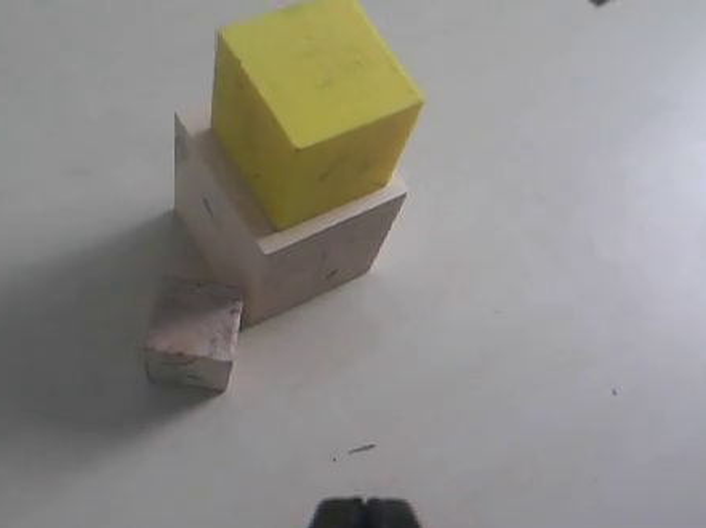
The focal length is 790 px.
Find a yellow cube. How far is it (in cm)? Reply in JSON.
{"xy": [319, 104], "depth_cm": 29.8}
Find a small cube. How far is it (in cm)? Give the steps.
Location: (194, 327)
Edge pixels: (184, 384), (201, 280)
Size in the image = sqrt((201 - 184)**2 + (384 - 280)**2) = 105 px
Actual size ~ 5.1 cm
Depth = focal length * actual size / size in the image = 790 * 5.1 / 105 = 38.4 cm
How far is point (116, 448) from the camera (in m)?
0.37
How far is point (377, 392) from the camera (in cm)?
40.9
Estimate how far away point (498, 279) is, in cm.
45.3
